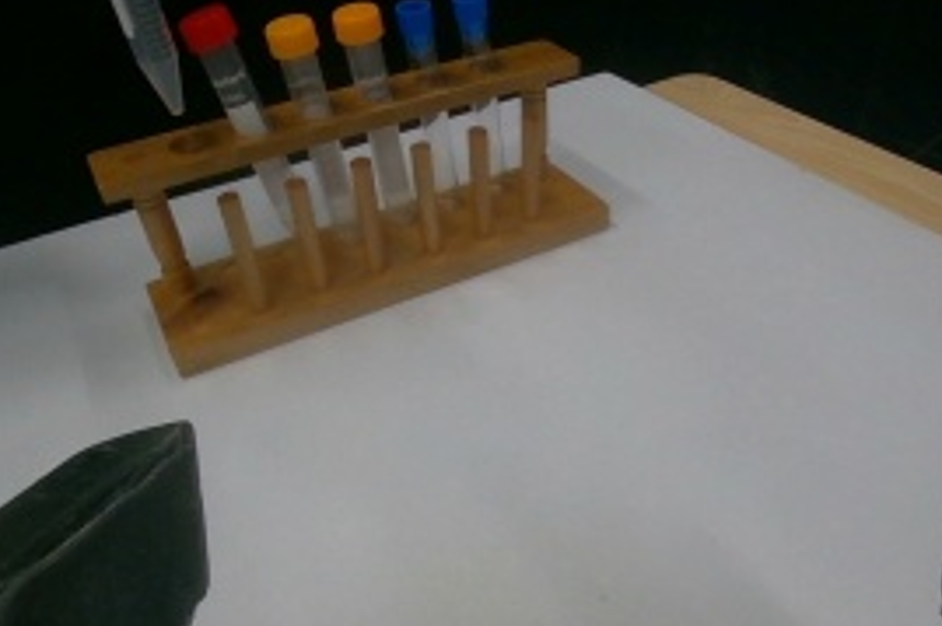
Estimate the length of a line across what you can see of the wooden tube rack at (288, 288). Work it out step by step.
Real span ≈ 20.1 cm
Edge pixels: (158, 259), (544, 156)
Span in pixels = sqrt((544 - 158)^2 + (259 - 156)^2) = 400 px
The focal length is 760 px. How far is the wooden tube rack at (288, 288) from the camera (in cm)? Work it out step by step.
Depth = focal length * real span / span in pixels = 760 * 20.1 / 400 = 38.2 cm
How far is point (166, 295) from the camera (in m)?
0.377
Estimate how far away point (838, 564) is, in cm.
26.2
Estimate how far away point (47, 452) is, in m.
0.323
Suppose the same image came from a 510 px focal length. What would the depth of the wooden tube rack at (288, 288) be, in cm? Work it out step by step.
Depth = focal length * real span / span in pixels = 510 * 20.1 / 400 = 25.6 cm
